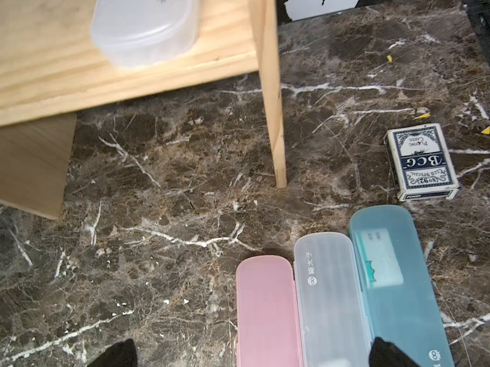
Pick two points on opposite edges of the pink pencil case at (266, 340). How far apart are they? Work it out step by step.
Physical span ~ 7.7 cm
Edges: (237, 342), (300, 338)
Span in the image = sqrt((300 - 237)**2 + (342 - 338)**2) = 63 px
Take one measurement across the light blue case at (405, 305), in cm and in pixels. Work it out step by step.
Physical span ~ 7.7 cm
Edges: (368, 316), (435, 298)
Span in the image = sqrt((435 - 368)**2 + (316 - 298)**2) = 69 px
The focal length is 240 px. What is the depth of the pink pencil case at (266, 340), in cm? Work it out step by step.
Depth = focal length * physical span / span in the image = 240 * 7.7 / 63 = 29.3 cm
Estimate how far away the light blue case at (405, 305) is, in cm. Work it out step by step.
Depth = focal length * physical span / span in the image = 240 * 7.7 / 69 = 26.8 cm
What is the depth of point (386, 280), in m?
0.290
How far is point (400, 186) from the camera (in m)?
0.317
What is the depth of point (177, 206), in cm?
38.5
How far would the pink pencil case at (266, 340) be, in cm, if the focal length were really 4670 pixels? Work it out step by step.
Depth = focal length * physical span / span in the image = 4670 * 7.7 / 63 = 570.8 cm
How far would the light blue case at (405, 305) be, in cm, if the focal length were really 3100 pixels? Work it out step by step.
Depth = focal length * physical span / span in the image = 3100 * 7.7 / 69 = 345.9 cm
